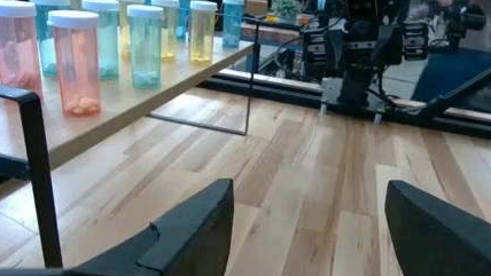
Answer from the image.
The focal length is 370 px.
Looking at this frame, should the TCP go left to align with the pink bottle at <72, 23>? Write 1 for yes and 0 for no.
1

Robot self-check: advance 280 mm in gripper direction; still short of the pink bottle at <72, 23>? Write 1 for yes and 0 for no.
0

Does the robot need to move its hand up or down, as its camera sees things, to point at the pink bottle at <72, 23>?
up

